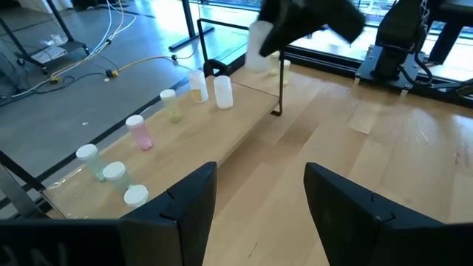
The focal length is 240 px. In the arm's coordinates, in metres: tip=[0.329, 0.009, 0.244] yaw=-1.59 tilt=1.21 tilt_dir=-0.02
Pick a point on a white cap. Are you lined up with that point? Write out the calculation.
White cap: at (87, 151)
Going straight down, the gripper lands: below the image
Offset right in the image ≈ -0.230 m
Offset up in the image ≈ 0.175 m
Image right, in the arm's axes = (cos(yaw), sin(yaw)) = (cos(-1.59), sin(-1.59)) = (-0.019, -1.000)
Image up, in the arm's axes = (-sin(yaw), cos(yaw)) = (1.000, -0.019)
Move = offset right * image right + offset up * image up = -0.230 * (-0.019, -1.000) + 0.175 * (1.000, -0.019) = (0.179, 0.227) m
Goal = tip + move = (0.329, 0.009) + (0.179, 0.227) = (0.508, 0.236) m
Distance to move = sqrt(0.179^2 + 0.227^2) = 0.289 m
Lined up (within 0.02 m)? 0.289 >= 0.02, so no
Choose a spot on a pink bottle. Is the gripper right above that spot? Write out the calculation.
Pink bottle: at (135, 121)
Going straight down, the gripper lands: below the image
Offset right in the image ≈ -0.179 m
Offset up in the image ≈ 0.235 m
Image right, in the arm's axes = (cos(yaw), sin(yaw)) = (cos(-1.59), sin(-1.59)) = (-0.019, -1.000)
Image up, in the arm's axes = (-sin(yaw), cos(yaw)) = (1.000, -0.019)
Move = offset right * image right + offset up * image up = -0.179 * (-0.019, -1.000) + 0.235 * (1.000, -0.019) = (0.238, 0.175) m
Goal = tip + move = (0.329, 0.009) + (0.238, 0.175) = (0.567, 0.184) m
Distance to move = sqrt(0.238^2 + 0.175^2) = 0.295 m
Lined up (within 0.02 m)? 0.295 >= 0.02, so no
